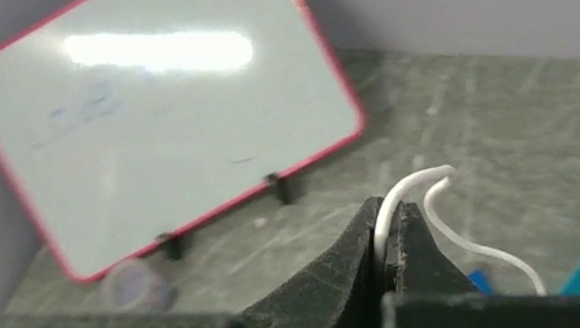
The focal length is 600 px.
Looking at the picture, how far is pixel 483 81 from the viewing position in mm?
709

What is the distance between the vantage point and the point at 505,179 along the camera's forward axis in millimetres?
631

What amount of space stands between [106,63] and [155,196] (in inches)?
6.59

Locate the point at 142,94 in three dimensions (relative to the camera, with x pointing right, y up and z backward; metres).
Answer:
(-0.169, 0.083, -0.752)

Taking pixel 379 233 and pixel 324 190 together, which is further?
pixel 324 190

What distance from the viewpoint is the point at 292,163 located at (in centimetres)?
72.2

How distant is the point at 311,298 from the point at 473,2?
64.9 cm

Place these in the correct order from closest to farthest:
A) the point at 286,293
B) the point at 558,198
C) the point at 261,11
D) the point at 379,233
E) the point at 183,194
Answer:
the point at 286,293 → the point at 379,233 → the point at 558,198 → the point at 261,11 → the point at 183,194

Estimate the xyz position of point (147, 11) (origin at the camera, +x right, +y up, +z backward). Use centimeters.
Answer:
(-16.3, 17.9, -73.6)

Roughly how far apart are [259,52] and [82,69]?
213mm

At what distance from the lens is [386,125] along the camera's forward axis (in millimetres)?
742

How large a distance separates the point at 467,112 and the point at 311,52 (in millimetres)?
201

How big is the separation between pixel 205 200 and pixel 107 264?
0.149 meters

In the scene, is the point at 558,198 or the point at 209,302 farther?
the point at 209,302

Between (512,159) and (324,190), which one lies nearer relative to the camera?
(512,159)

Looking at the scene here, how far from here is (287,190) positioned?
757 mm

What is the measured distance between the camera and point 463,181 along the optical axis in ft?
2.149

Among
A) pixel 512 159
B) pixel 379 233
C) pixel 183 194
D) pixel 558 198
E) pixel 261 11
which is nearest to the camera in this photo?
pixel 379 233

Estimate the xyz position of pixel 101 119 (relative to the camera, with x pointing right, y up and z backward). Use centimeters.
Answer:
(-21.9, 5.4, -76.8)

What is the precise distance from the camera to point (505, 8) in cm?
65.2

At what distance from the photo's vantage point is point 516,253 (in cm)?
58.6

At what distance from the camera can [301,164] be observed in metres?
0.721
